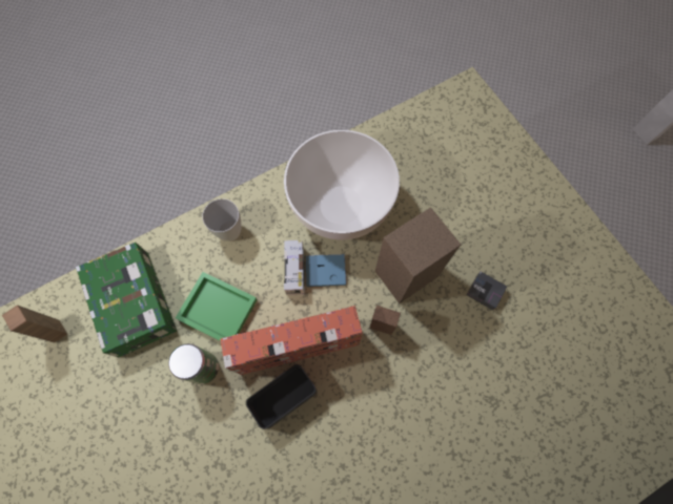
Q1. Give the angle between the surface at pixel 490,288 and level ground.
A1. About 0 degrees

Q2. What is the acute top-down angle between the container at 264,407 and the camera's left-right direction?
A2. About 36 degrees

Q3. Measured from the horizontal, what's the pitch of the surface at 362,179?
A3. About 43 degrees

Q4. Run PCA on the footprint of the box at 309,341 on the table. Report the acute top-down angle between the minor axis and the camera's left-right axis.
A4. About 76 degrees

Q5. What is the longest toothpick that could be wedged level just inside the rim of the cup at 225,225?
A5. About 7.4 centimetres

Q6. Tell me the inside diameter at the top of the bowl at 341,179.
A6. About 22.9 centimetres

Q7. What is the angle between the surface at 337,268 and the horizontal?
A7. About 0 degrees

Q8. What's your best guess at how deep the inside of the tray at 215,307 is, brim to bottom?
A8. About 1.5 centimetres

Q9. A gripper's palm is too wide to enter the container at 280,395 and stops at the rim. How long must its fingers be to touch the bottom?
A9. About 5.8 centimetres

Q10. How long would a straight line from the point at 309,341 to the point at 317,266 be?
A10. About 22.8 centimetres

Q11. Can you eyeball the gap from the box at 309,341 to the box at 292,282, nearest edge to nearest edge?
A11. About 8.1 centimetres

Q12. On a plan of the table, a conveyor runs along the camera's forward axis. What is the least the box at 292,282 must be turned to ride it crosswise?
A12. About 88 degrees

